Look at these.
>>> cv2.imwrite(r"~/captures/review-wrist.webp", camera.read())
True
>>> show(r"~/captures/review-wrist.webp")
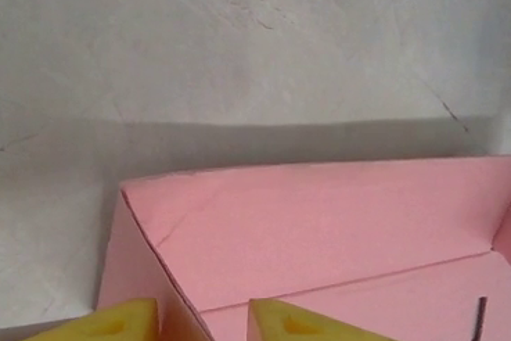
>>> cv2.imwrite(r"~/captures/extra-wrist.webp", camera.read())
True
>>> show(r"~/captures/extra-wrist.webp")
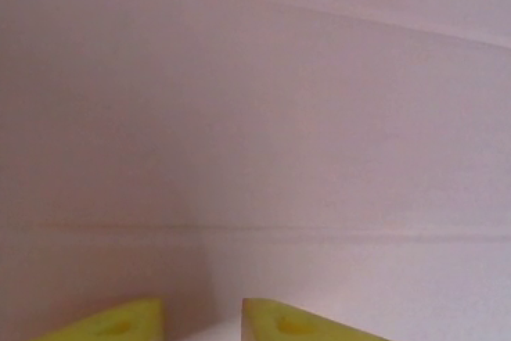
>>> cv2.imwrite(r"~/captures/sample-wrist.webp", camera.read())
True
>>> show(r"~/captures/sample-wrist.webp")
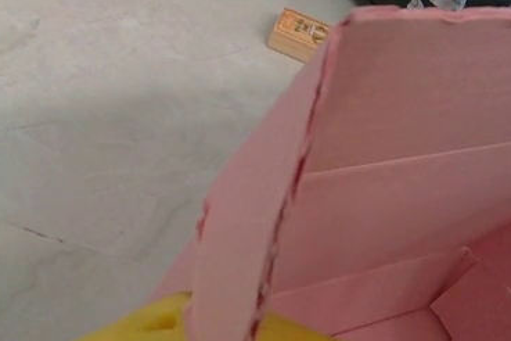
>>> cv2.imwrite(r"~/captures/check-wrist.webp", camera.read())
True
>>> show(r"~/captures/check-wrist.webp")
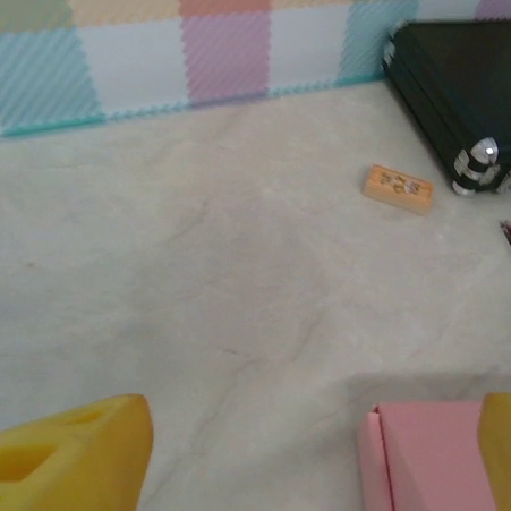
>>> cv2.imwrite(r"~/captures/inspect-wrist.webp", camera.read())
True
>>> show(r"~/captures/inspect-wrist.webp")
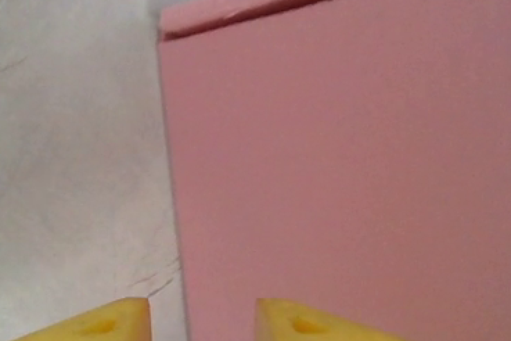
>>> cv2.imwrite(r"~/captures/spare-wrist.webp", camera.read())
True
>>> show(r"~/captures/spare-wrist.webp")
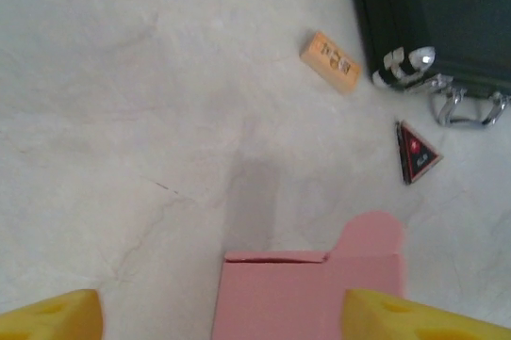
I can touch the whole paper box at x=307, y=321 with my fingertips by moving 42 mm right, 70 mm down and 59 mm forward.
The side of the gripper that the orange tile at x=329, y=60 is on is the right.
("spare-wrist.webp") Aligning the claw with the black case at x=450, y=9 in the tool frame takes 233 mm right and 57 mm up.
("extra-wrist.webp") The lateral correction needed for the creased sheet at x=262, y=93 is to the right.
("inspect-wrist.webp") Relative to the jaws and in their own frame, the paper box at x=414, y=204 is 37 mm right, 18 mm up and 11 mm forward.
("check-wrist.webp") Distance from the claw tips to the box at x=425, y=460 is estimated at 169 mm.
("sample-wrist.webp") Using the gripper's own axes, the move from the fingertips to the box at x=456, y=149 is 47 mm right, 24 mm up and 20 mm forward.
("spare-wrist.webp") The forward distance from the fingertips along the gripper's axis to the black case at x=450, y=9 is 330 mm.
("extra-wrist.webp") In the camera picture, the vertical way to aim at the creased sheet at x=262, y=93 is up.
